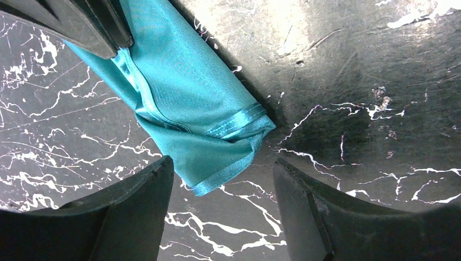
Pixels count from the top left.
With respect to the gripper tips, the lateral displacement of the napkin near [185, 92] is 1.0 inches left.
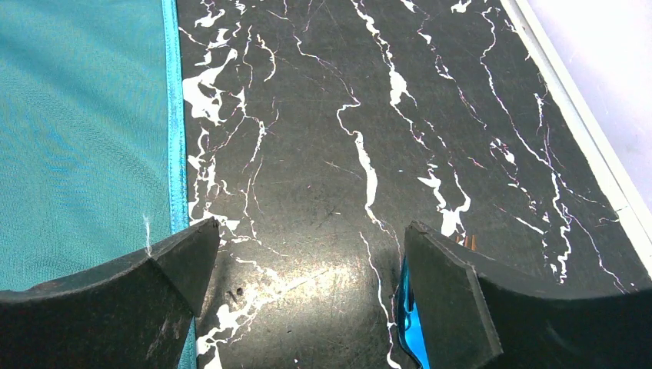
With respect to the gripper tips, the lateral displacement of the utensils near [407, 327] is 1.9 inches right.
